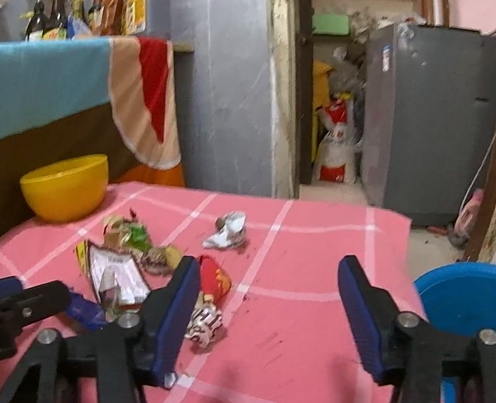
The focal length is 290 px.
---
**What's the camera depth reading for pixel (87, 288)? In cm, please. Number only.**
23.1

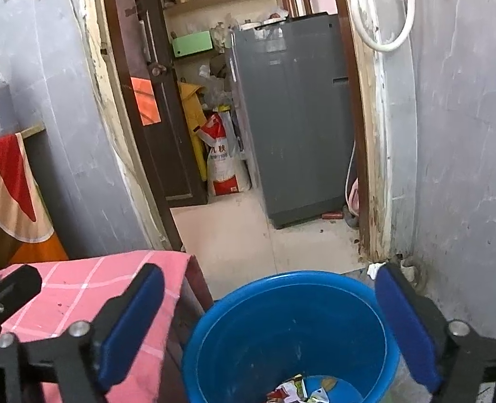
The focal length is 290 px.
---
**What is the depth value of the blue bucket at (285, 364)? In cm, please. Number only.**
48.1

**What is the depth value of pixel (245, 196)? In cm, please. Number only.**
164.4

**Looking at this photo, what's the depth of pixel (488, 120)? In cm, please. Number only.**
40.7

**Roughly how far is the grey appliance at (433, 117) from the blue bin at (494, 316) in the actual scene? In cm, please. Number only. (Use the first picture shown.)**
82.4

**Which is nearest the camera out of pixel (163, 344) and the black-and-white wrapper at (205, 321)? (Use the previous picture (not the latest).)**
pixel (163, 344)

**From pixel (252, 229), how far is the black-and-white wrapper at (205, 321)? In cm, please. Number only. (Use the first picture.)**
15.9

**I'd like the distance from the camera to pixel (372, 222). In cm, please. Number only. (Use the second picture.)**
89.6

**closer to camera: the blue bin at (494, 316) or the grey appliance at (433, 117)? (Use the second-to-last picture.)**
blue bin

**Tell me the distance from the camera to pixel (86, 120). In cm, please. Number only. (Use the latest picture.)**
68.1

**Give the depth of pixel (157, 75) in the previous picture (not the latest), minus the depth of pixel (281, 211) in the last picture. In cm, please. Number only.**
-70.9

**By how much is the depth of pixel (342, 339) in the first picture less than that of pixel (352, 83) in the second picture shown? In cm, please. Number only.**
60.5

